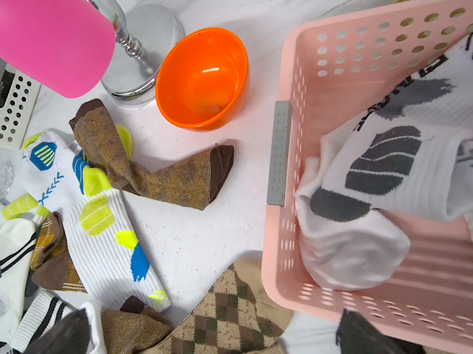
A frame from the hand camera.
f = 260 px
For the slowest grab of the pink basket seen at 445,304, should the gripper parked at the left or right edge of the picture be used?
Left
Gust hitting the pink basket seen at 445,304 on its outward-facing side: would it move right or left in the photo?
Left
